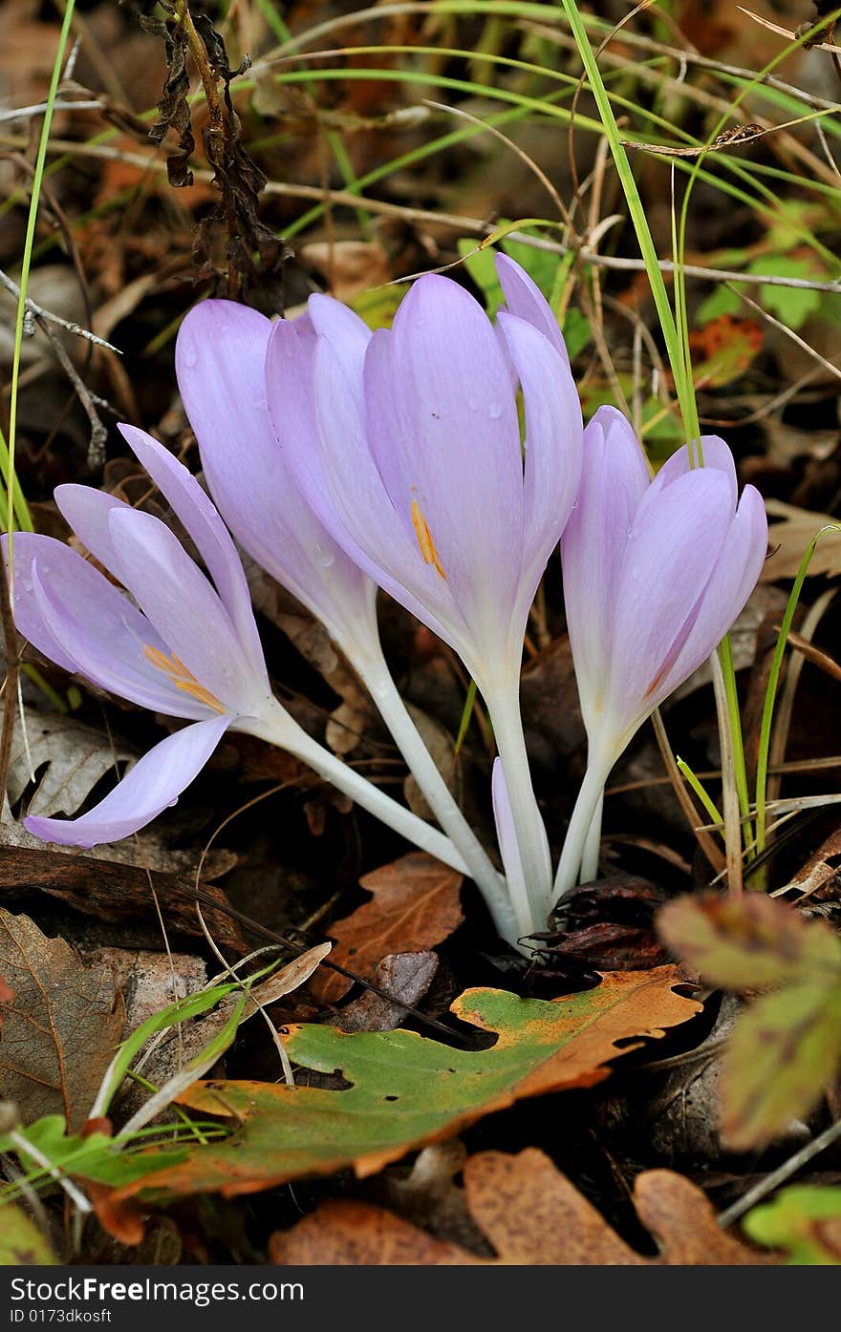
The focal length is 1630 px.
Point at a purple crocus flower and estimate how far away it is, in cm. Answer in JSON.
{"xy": [442, 479], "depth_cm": 21.2}
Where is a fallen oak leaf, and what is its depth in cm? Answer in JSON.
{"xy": [411, 1083], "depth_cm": 20.6}
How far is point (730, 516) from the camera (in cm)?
21.1
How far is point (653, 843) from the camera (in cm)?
26.6
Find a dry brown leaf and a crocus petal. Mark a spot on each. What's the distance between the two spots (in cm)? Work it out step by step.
Dry brown leaf: pixel (521, 1223), depth ≈ 18.2 cm
Crocus petal: pixel (262, 455), depth ≈ 23.3 cm
Gap across the image ≈ 9.9 cm
Depth gap = 23.3 − 18.2 = 5.1 cm
Total distance = √(gap across the image² + depth gap²) = √(9.9² + 5.1²) = 11.1 cm
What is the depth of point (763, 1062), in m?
0.158
